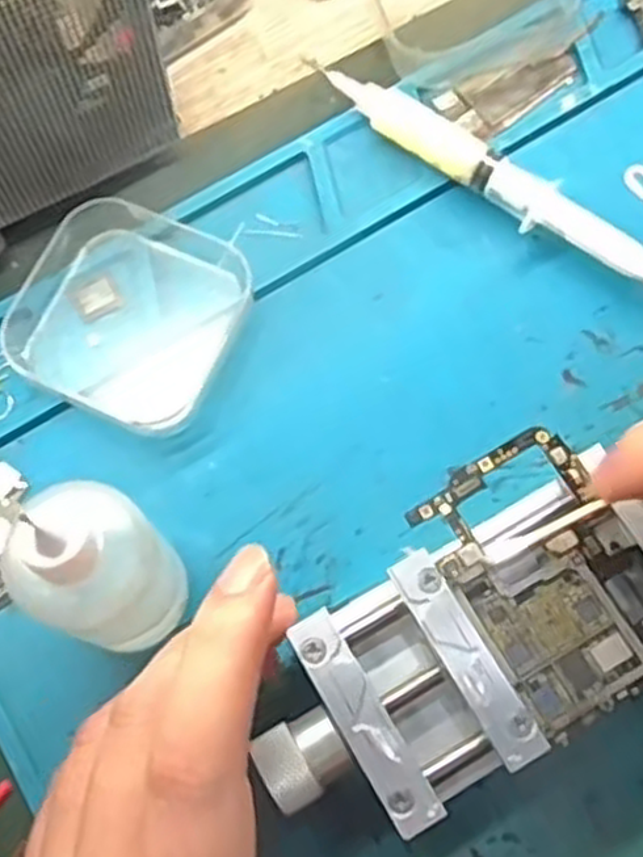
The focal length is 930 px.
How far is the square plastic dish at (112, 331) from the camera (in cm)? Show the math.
Opposite edges: (34, 266), (222, 361)
Physical span ≈ 6.4 cm
Apparent span = √((222 - 34)² + (361 - 266)²) = 211 px
Distance = focal length × physical span / apparent span = 930 × 6.4 / 211 = 28.2 cm
